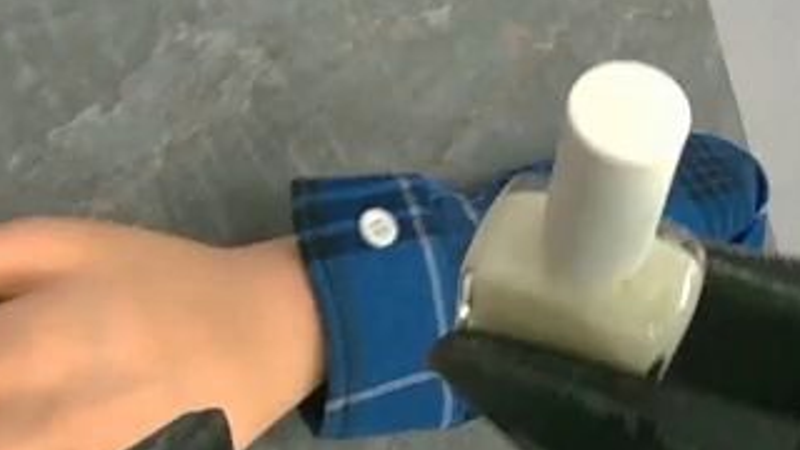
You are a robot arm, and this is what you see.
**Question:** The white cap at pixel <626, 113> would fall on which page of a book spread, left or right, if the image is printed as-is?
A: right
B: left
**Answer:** A

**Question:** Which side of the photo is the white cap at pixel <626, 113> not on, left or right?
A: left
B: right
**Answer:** A

